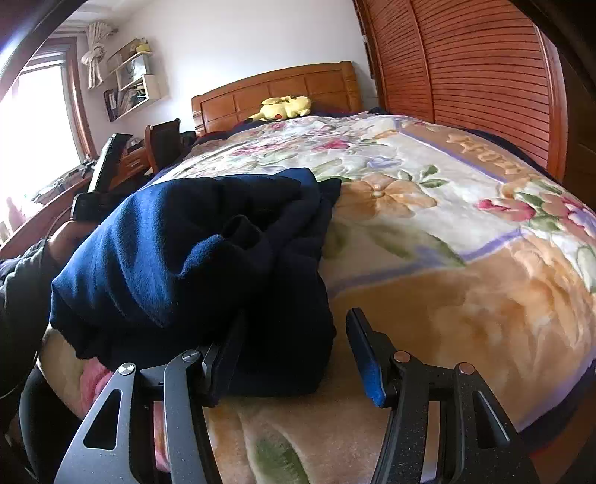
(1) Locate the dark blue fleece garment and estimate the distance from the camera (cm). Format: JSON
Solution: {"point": [193, 261], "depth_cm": 8.4}
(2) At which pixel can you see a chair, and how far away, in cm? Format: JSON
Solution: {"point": [164, 145], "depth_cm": 138.1}
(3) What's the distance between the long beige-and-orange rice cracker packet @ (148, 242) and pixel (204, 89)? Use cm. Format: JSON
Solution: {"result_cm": null}
